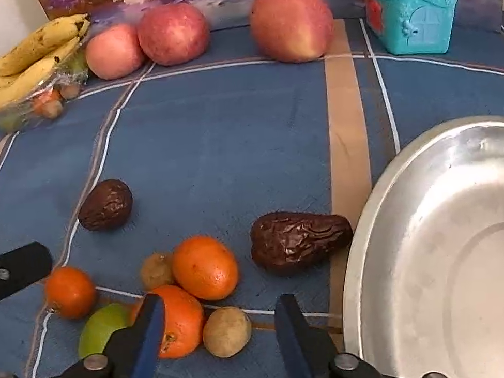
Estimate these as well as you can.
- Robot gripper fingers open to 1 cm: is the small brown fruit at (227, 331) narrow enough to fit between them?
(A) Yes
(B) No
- (B)
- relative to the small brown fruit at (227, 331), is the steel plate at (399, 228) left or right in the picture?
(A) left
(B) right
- (B)
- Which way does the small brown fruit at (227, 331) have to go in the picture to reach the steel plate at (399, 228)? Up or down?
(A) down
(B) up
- (B)
